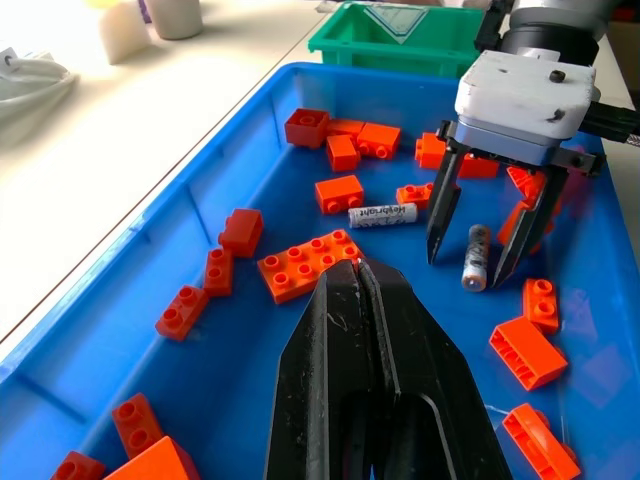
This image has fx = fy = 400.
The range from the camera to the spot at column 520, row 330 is 18.9 cm.
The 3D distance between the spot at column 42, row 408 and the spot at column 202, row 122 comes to 27.4 cm.
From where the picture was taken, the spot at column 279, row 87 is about 30.4 cm away.
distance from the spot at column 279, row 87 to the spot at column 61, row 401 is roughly 24.6 cm
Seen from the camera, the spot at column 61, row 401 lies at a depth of 16.5 cm.
